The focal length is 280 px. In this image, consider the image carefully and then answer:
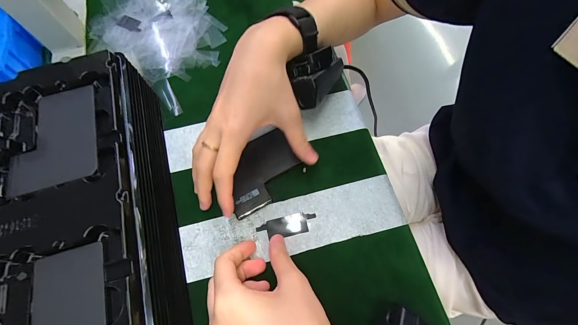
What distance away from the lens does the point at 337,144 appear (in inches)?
11.64

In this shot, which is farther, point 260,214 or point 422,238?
point 422,238

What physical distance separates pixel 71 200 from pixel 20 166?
64 millimetres

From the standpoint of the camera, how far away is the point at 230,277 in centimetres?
20.6

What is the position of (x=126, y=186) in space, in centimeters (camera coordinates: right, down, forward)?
(-12.3, 1.8, 21.1)

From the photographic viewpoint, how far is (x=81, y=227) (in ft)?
0.646

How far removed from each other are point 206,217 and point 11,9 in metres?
0.309

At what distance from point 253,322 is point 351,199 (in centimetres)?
14.2

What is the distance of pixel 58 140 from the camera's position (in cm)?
23.0

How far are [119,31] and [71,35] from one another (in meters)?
0.052

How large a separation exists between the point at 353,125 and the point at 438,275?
28.3cm

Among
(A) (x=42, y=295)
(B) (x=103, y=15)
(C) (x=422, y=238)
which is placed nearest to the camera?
(A) (x=42, y=295)

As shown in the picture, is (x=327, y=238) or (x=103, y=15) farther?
(x=103, y=15)

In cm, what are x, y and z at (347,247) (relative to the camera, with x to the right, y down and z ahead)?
(5.3, 7.8, 25.5)

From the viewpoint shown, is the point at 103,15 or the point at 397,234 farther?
the point at 103,15

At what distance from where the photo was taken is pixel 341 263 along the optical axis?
249 millimetres

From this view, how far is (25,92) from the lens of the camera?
0.791ft

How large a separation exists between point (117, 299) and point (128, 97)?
170mm

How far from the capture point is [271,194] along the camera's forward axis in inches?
10.87

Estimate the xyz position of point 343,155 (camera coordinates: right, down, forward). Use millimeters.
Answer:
(56, -7, 290)

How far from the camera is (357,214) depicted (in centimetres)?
26.8

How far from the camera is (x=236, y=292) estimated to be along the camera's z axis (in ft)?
0.639

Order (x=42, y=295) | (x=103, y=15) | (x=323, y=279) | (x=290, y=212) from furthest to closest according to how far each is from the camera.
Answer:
(x=103, y=15) → (x=290, y=212) → (x=323, y=279) → (x=42, y=295)
